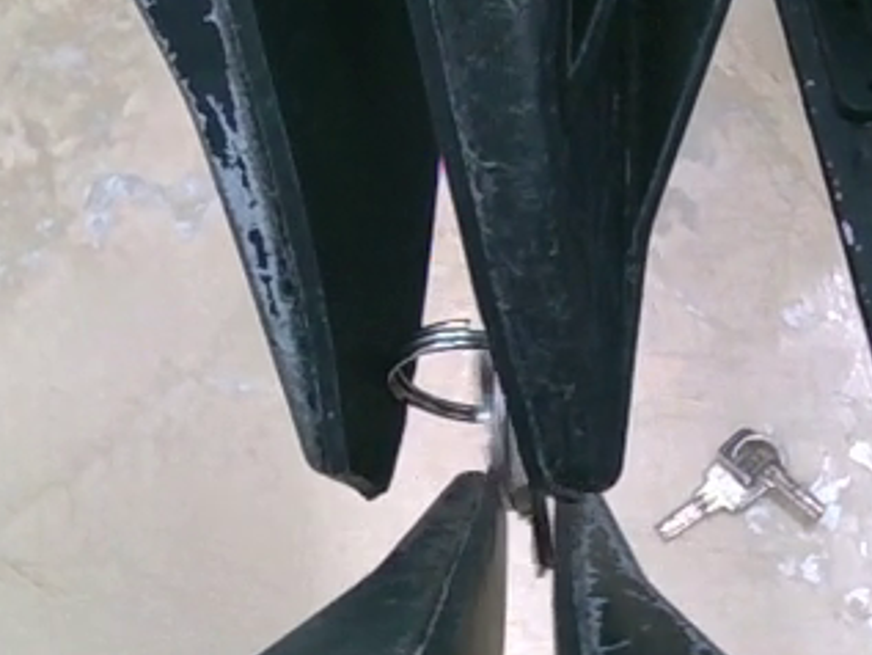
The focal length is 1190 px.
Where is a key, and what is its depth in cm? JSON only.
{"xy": [755, 458], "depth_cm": 41.1}
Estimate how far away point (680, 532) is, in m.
0.407
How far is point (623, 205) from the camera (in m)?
0.119
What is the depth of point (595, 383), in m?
0.110
